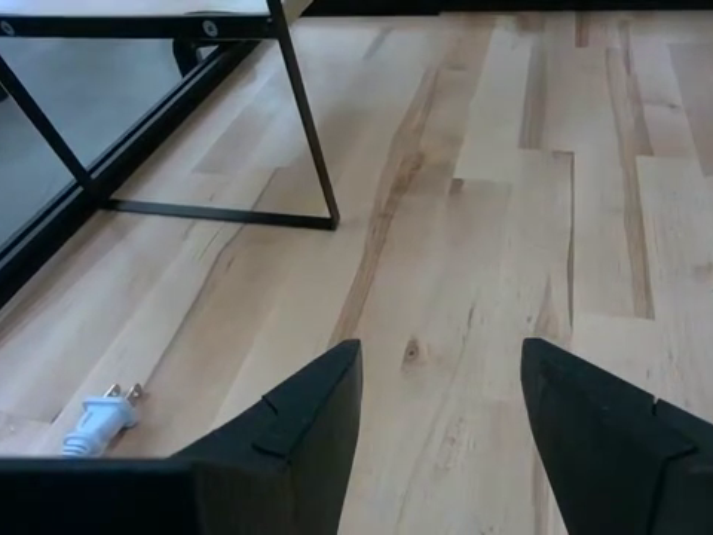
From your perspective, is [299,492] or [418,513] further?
[418,513]

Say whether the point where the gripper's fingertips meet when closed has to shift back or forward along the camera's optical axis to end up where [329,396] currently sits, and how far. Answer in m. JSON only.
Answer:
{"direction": "back", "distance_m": 0.032}

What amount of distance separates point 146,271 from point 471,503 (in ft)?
0.839

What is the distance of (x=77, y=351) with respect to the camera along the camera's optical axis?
0.986 ft

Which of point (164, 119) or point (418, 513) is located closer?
point (418, 513)

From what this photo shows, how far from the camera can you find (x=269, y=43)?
0.575 metres

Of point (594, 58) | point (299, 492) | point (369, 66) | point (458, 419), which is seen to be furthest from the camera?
point (369, 66)

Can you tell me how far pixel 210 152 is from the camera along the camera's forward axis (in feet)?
1.421

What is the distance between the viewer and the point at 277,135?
0.435 meters

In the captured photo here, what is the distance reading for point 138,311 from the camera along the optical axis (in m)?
0.316

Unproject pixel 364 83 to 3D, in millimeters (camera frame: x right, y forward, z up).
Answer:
(9, 478, 181)

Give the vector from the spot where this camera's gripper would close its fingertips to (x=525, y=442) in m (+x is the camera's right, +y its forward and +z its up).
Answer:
(0.058, 0.109, -0.062)

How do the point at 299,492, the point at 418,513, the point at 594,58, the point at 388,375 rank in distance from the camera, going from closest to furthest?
1. the point at 299,492
2. the point at 418,513
3. the point at 388,375
4. the point at 594,58

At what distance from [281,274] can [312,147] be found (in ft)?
0.274

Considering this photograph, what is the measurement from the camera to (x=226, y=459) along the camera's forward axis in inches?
2.28

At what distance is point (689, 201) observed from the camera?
30.3cm

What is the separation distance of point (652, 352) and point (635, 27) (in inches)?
16.02

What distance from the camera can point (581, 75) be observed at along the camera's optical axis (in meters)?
0.430

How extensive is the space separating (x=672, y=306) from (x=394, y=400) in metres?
0.163

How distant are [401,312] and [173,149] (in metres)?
0.284

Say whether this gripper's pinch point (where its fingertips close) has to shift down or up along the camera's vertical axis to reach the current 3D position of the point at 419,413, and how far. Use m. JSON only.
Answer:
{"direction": "down", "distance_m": 0.052}

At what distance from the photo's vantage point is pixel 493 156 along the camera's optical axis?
1.204 feet

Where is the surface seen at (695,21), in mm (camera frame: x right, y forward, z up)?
(353, 469, 257)

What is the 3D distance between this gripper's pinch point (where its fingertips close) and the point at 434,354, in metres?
0.154

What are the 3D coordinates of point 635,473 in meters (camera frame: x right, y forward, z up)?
(0.038, 0.061, -0.028)

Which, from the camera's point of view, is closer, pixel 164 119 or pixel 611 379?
pixel 611 379

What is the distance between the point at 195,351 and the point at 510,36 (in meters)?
0.449
